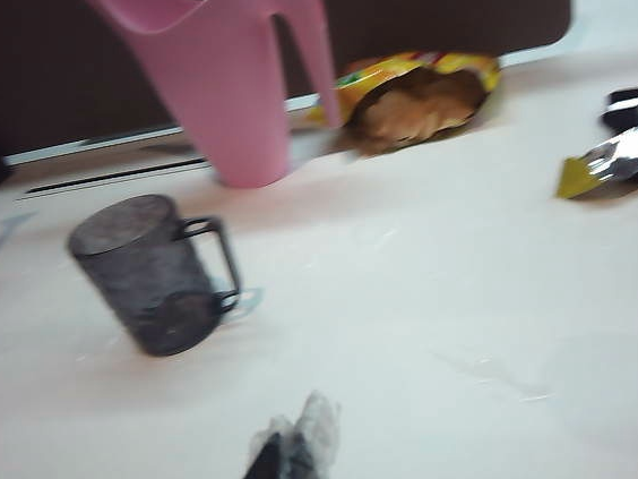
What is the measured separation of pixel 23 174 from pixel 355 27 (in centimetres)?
59.0

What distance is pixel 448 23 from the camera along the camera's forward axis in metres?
0.649

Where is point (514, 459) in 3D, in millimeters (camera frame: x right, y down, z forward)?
(95, 107, 248)

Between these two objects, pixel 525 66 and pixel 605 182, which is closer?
pixel 605 182

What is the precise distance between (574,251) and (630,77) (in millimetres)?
330

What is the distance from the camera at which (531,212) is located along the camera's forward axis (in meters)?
0.409

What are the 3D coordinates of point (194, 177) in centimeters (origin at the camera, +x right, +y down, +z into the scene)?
(-15.9, -7.9, 66.4)

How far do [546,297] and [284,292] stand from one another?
0.192 m

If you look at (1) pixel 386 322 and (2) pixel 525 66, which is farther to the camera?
(2) pixel 525 66

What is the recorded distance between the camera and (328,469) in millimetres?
271

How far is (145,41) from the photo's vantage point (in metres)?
0.489

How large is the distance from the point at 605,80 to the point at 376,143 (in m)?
0.267

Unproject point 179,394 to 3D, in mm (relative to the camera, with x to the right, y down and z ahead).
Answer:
(-94, 104, 349)

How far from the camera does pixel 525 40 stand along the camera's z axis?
0.651 metres

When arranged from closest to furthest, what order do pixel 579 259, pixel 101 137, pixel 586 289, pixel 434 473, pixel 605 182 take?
1. pixel 434 473
2. pixel 586 289
3. pixel 579 259
4. pixel 605 182
5. pixel 101 137

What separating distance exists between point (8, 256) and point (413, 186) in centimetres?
47.1

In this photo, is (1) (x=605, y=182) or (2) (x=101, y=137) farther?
(2) (x=101, y=137)

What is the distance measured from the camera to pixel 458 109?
56.8cm

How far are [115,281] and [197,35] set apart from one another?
0.247 metres

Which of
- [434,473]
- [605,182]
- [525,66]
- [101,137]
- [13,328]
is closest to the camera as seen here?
[434,473]

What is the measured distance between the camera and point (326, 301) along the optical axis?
386 millimetres

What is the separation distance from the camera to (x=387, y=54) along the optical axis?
0.677 meters

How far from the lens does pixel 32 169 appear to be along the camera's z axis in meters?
0.872
